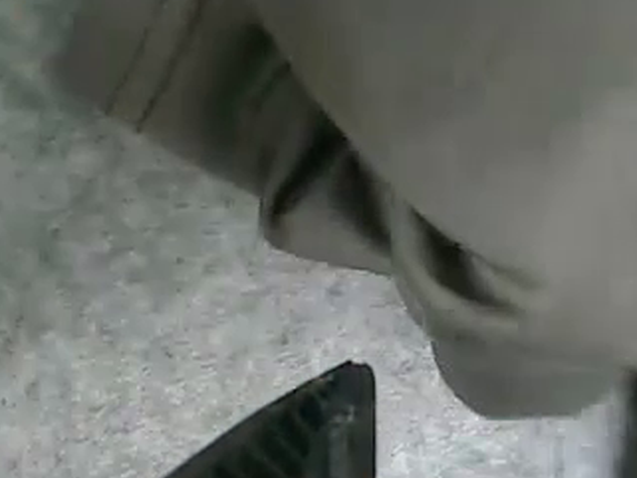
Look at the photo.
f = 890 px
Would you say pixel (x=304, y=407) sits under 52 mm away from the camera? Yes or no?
no
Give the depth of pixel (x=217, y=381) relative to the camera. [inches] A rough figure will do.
8
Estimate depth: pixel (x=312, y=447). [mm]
114
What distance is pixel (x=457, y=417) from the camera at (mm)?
213
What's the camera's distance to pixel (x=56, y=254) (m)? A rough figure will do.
0.21
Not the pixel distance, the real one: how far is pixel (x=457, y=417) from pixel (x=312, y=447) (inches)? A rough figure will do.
4
